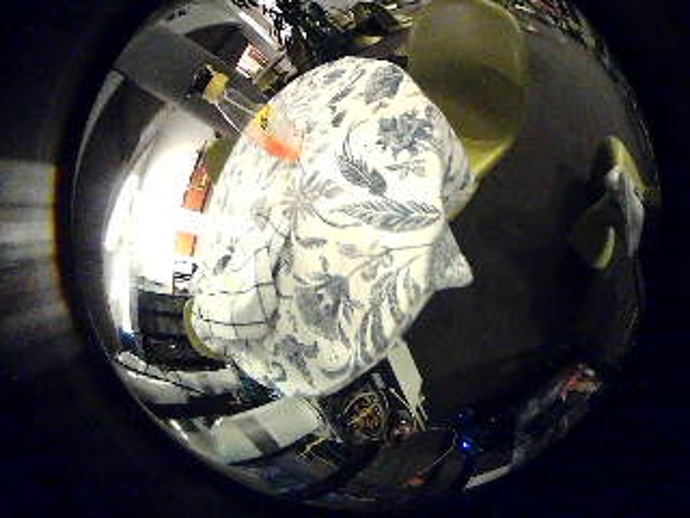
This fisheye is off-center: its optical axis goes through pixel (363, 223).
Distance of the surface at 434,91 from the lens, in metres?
Looking through the camera, the surface at 434,91 is about 0.483 m away.
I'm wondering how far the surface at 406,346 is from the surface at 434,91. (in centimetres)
In the real scene, the surface at 434,91 and the surface at 406,346 are separated by 114.7 cm, point to point.
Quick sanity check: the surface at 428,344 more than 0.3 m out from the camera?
Yes.
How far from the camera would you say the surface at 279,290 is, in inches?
From the lens, the surface at 279,290 is about 8.2 in away.
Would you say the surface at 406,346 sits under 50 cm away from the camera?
No.
